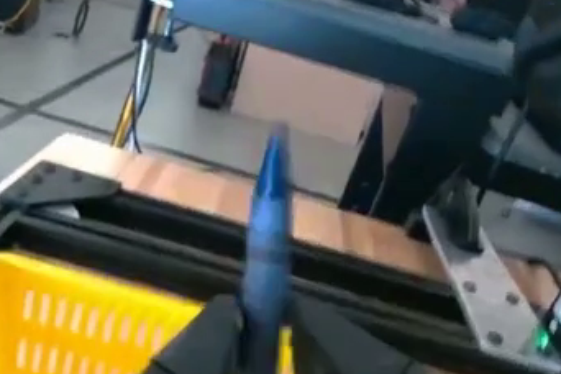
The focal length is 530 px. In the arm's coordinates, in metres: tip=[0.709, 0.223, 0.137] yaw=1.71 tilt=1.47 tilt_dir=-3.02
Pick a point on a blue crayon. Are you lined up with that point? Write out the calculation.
Blue crayon: pixel (263, 281)
Going straight down, the gripper lands at: (267, 318)
Offset right in the picture: about -0.003 m
Offset up in the picture: about -0.001 m
Picture right, in the arm's axes = (cos(yaw), sin(yaw)) = (cos(1.71), sin(1.71)) = (-0.139, 0.990)
Picture up, in the arm's axes = (-sin(yaw), cos(yaw)) = (-0.990, -0.139)
Move = offset right * picture right + offset up * picture up = -0.003 * (-0.139, 0.990) + (-0.001) * (-0.990, -0.139) = (0.001, -0.003) m
Goal = tip + move = (0.709, 0.223) + (0.001, -0.003) = (0.710, 0.220) m
Length of the move = sqrt(0.001^2 + (-0.003)^2) = 0.003 m
Lined up (within 0.02 m)? 0.003 < 0.02, so yes
